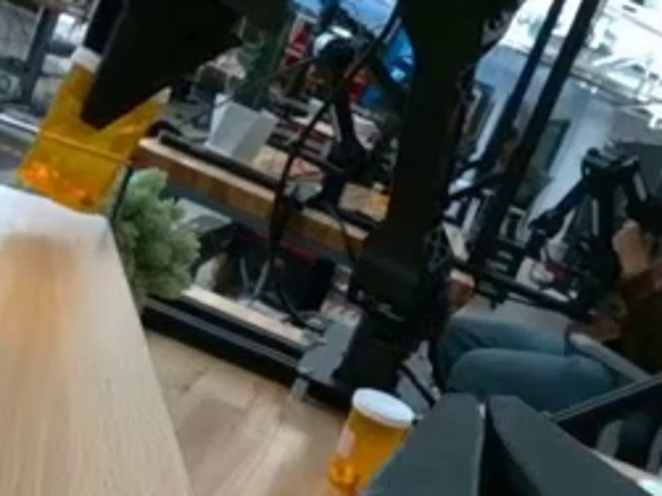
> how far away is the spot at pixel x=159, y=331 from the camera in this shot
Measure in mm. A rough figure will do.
Approx. 776 mm.
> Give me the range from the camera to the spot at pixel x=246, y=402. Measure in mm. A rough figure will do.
Approx. 697 mm.
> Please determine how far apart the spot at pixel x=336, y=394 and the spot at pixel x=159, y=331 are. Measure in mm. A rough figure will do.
Approx. 168 mm.
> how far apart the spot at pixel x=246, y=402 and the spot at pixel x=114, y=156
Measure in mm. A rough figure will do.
Approx. 327 mm.
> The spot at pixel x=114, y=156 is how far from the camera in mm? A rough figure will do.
Approx. 419 mm.
